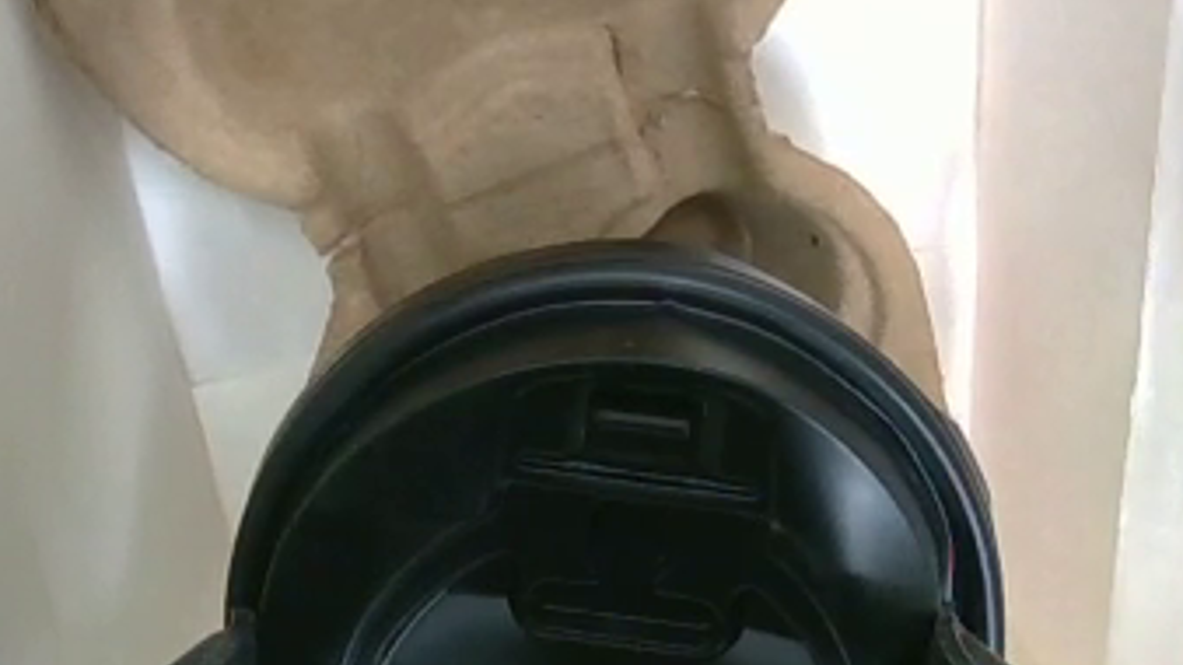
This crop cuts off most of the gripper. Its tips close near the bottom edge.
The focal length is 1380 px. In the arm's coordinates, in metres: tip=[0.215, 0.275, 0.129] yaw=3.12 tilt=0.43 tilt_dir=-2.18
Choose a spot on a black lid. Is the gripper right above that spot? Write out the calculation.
Black lid: at (607, 551)
Spot straight below the gripper: (593, 661)
Error right in the picture ~ -0.001 m
Error up in the picture ~ 0.021 m
Picture right, in the arm's axes = (cos(yaw), sin(yaw)) = (cos(3.12), sin(3.12)) = (-1.000, 0.022)
Picture up, in the arm's axes = (-sin(yaw), cos(yaw)) = (-0.022, -1.000)
Move = error right * picture right + error up * picture up = -0.001 * (-1.000, 0.022) + 0.021 * (-0.022, -1.000) = (0.001, -0.021) m
Target = tip + move = (0.215, 0.275) + (0.001, -0.021) = (0.216, 0.254) m
Length of the move = sqrt(0.001**2 + (-0.021)**2) = 0.021 m
Lined up (within 0.02 m)? 0.021 >= 0.02, so no
